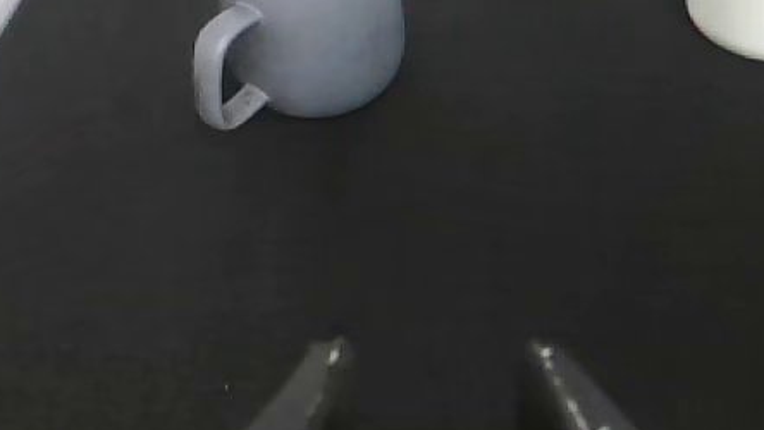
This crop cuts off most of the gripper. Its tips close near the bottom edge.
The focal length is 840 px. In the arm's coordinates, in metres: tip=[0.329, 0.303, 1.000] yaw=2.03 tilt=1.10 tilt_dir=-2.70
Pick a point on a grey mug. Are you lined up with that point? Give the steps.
Grey mug: at (307, 4)
Going straight down, the gripper lands: below the image
Gap right in the image ≈ -0.047 m
Gap up in the image ≈ 0.235 m
Image right, in the arm's axes = (cos(yaw), sin(yaw)) = (cos(2.03), sin(2.03)) = (-0.443, 0.896)
Image up, in the arm's axes = (-sin(yaw), cos(yaw)) = (-0.896, -0.443)
Move = gap right × image right + gap up × image up = -0.047 × (-0.443, 0.896) + 0.235 × (-0.896, -0.443) = (-0.190, -0.146) m
Goal = tip + move = (0.329, 0.303) + (-0.190, -0.146) = (0.139, 0.157) m
Length of the move = √((-0.190)² + (-0.146)²) = 0.240 m
Lined up (within 0.02 m)? 0.240 ≥ 0.02, so no
